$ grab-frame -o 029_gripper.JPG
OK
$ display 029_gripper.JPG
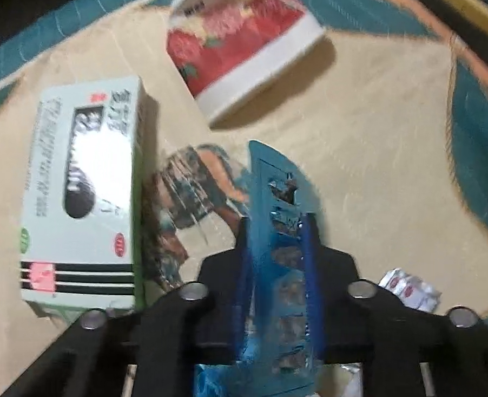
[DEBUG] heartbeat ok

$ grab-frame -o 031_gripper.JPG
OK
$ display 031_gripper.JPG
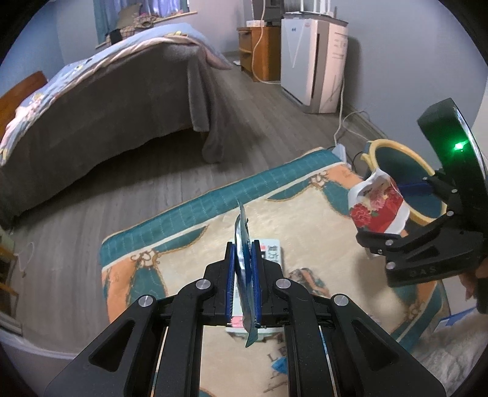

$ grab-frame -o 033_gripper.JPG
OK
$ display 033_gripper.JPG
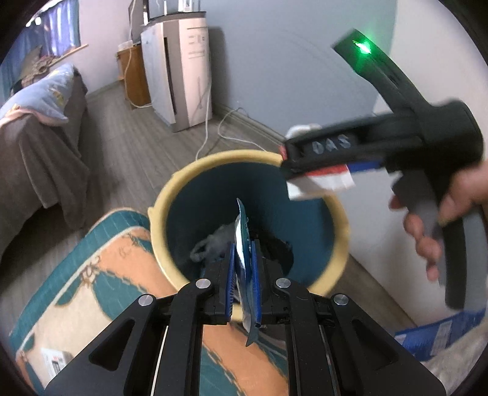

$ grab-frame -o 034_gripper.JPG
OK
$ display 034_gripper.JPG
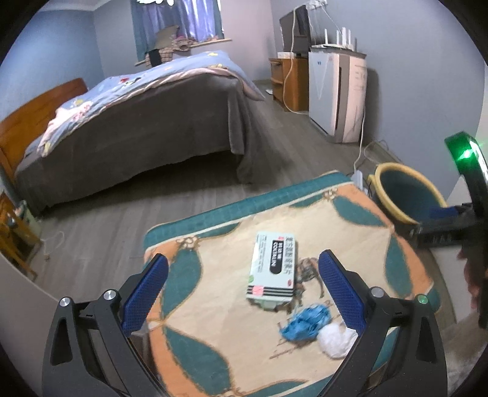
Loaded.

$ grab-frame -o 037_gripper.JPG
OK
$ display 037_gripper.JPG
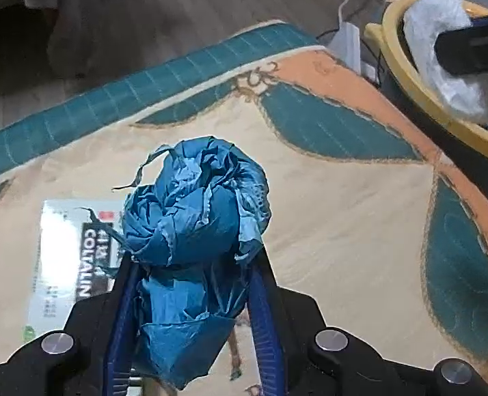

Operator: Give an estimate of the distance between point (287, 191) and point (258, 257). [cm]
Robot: 19.1
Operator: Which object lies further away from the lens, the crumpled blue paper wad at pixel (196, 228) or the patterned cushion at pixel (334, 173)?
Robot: patterned cushion
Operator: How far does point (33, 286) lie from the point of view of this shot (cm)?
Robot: 24.7
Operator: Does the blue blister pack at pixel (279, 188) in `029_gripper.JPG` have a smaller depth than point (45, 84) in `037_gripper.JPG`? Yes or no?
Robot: yes
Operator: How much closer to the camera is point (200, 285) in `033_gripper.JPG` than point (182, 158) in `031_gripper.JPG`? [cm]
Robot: 68.7
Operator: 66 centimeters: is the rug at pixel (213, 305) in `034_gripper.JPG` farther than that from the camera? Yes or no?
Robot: no
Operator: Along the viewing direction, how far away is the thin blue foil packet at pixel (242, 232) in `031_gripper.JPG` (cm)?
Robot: 11.6
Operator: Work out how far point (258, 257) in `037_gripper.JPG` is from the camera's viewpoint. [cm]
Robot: 10.9
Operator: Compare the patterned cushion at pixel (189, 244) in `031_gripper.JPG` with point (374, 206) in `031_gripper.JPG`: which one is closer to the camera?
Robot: point (374, 206) in `031_gripper.JPG`
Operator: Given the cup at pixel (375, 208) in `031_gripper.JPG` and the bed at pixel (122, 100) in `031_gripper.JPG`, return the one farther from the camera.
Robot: bed
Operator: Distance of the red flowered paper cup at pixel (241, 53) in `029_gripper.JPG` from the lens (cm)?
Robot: 18.0
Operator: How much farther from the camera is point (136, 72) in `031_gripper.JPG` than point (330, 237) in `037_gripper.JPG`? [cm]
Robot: 15.5
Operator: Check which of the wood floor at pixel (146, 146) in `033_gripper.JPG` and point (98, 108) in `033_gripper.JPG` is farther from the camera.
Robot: point (98, 108) in `033_gripper.JPG`
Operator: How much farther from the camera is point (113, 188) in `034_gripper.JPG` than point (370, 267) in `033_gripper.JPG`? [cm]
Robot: 54.6
